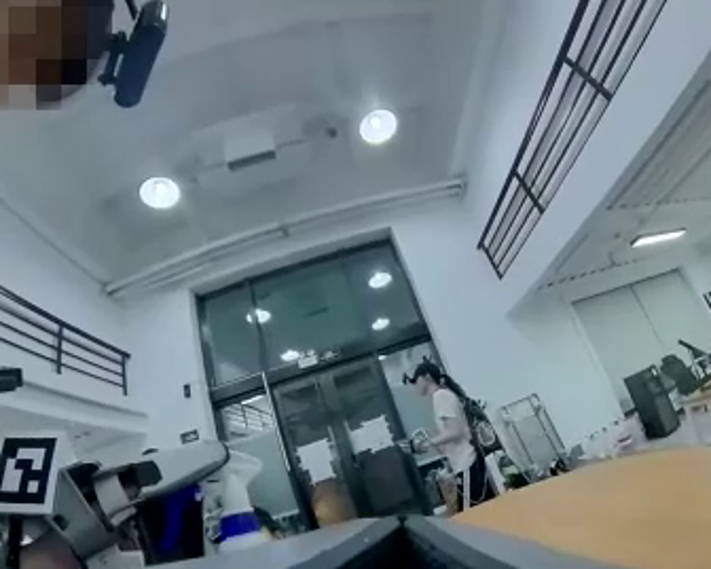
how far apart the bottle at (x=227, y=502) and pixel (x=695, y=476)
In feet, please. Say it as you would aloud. two feet
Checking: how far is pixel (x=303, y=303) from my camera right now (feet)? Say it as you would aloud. fourteen feet
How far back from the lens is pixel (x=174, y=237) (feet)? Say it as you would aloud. fourteen feet
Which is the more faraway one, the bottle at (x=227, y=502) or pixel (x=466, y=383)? pixel (x=466, y=383)
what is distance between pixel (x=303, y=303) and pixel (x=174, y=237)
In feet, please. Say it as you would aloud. six feet
